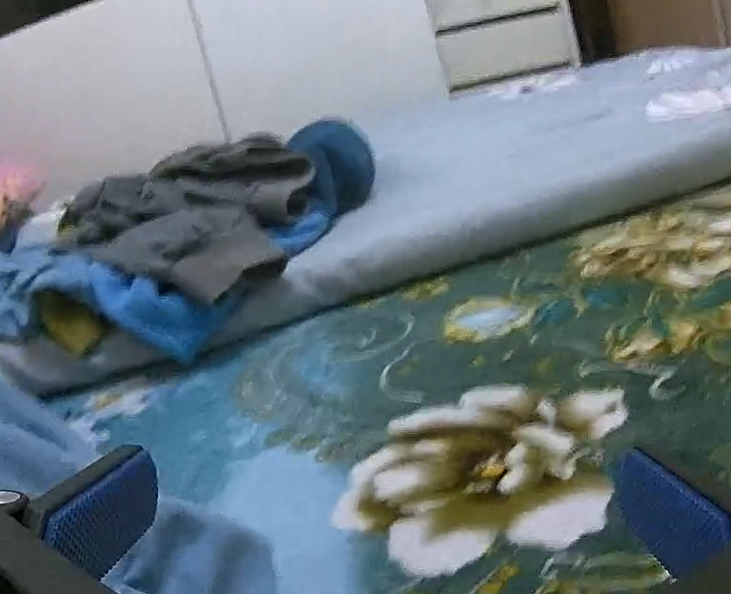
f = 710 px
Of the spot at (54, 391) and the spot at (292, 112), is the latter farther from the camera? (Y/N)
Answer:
Y
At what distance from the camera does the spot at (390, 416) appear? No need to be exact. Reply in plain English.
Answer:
454 mm, roughly.
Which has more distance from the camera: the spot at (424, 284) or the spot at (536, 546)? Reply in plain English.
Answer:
The spot at (424, 284).
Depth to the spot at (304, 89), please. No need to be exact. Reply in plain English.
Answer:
Looks like 1968 mm.
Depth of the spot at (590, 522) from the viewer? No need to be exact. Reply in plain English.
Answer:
About 302 mm from the camera.
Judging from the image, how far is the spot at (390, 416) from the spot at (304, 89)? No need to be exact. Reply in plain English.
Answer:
About 1661 mm, straight-line.
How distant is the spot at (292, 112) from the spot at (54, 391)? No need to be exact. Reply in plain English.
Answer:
Estimated: 1456 mm.
